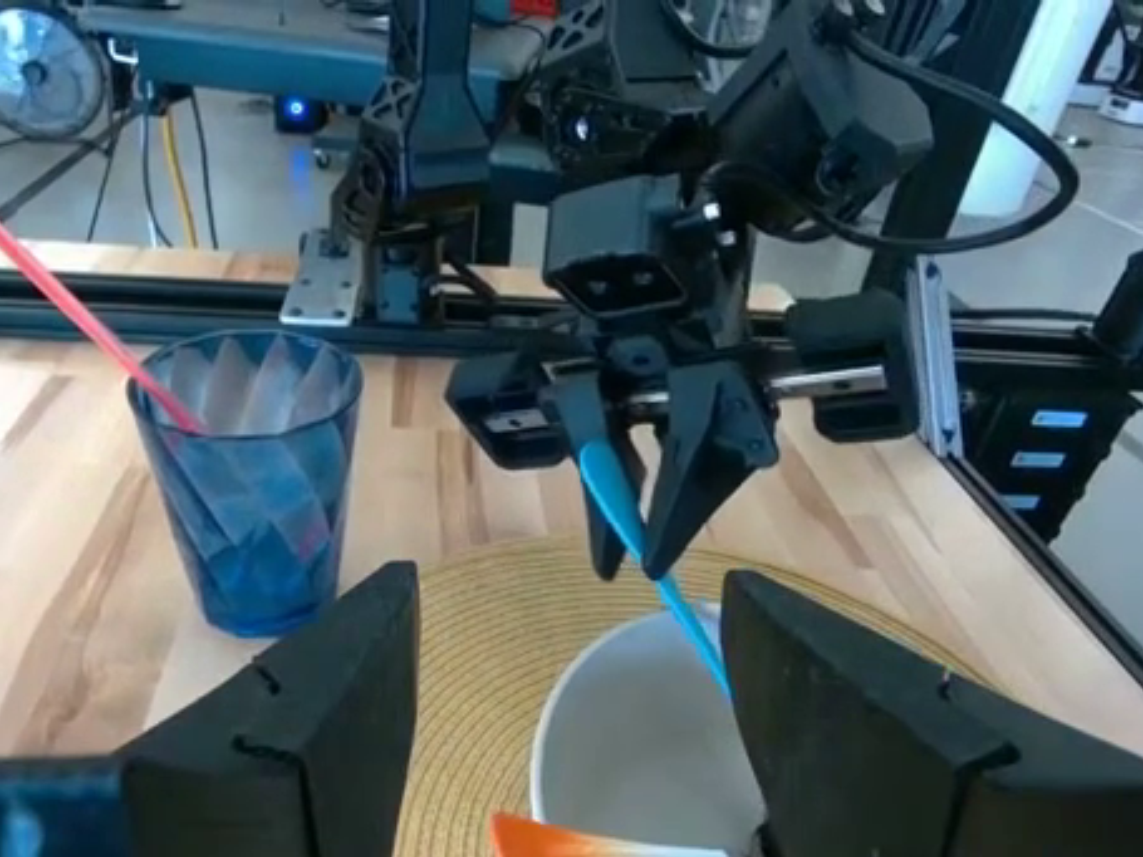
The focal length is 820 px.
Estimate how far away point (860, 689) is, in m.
0.072
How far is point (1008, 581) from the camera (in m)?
0.442
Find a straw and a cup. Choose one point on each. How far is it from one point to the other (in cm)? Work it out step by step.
Straw: at (56, 287), depth ≈ 28.0 cm
Cup: at (252, 476), depth ≈ 30.2 cm
Difference in the image plane ≈ 9.0 cm
Depth difference = 30.2 − 28.0 = 2.2 cm
Total distance = √(difference in the image plane² + depth difference²) = √(9.0² + 2.2²) = 9.3 cm
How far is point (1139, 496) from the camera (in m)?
1.993
